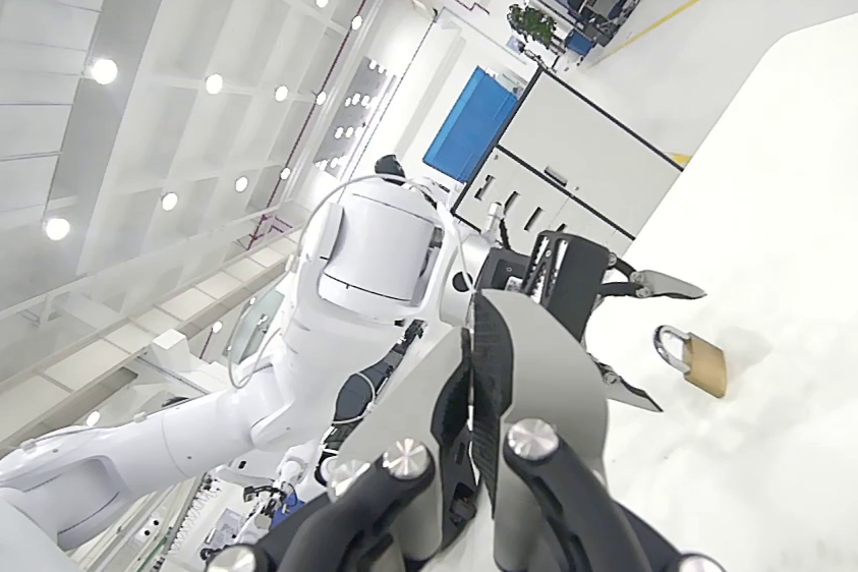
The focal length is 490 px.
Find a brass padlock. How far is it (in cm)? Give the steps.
Position in the image: (697, 358)
Opposite edges: (654, 337), (726, 377)
Size in the image = sqrt((726 - 654)^2 + (377 - 337)^2) = 82 px
Actual size: about 6.2 cm
Distance = focal length * actual size / size in the image = 490 * 6.2 / 82 = 37.0 cm
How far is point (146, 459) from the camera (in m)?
0.549
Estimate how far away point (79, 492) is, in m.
0.531
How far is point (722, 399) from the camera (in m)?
0.356
